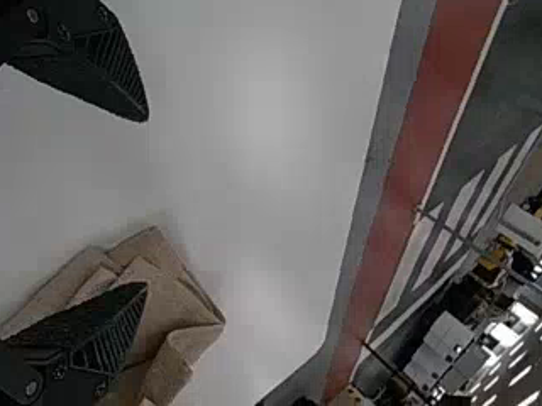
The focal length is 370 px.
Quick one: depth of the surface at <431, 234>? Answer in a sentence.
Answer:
Measured from the camera, the surface at <431, 234> is 13.5 ft away.
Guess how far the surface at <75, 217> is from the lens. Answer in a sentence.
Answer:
The distance from the camera to the surface at <75, 217> is 1.0 ft.
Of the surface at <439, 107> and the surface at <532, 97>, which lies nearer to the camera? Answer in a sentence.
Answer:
In this photo, of the surface at <439, 107> and the surface at <532, 97>, the one closer to the camera is the surface at <439, 107>.
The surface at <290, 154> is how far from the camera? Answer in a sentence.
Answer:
In this image, the depth of the surface at <290, 154> is roughly 1.4 ft.
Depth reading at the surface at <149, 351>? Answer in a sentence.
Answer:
The distance from the camera to the surface at <149, 351> is 1.4 ft.
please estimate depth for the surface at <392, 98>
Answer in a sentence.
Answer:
The surface at <392, 98> sits 6.8 ft from the camera.
